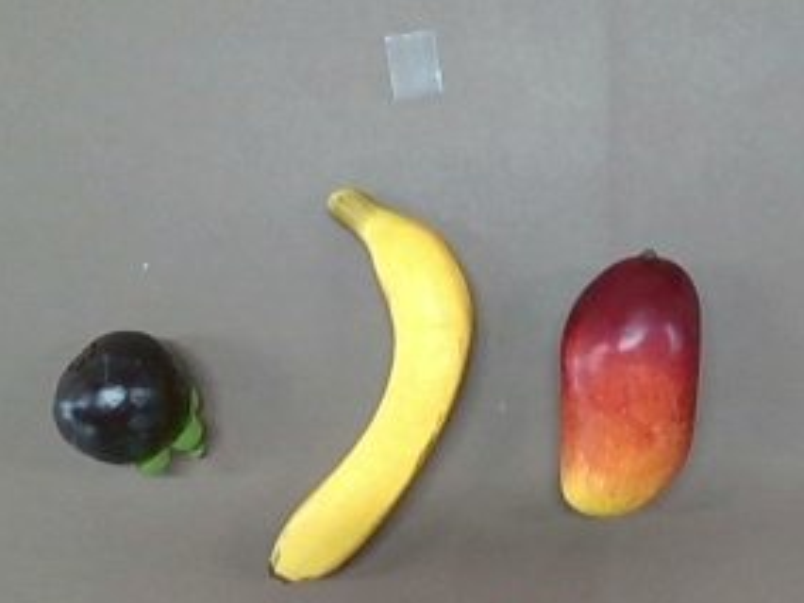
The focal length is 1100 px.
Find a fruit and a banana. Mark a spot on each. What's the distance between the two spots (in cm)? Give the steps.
Fruit: pixel (632, 343), depth: about 47.8 cm
Banana: pixel (423, 284), depth: about 50.7 cm
Difference across the image: about 9.8 cm
Depth difference = 50.7 - 47.8 = 2.9 cm
Distance = sqrt(difference across the image^2 + depth difference^2) = sqrt(9.8^2 + 2.9^2) = 10.2 cm
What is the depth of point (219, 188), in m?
0.533
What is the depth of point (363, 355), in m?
0.541
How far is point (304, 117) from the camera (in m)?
0.527
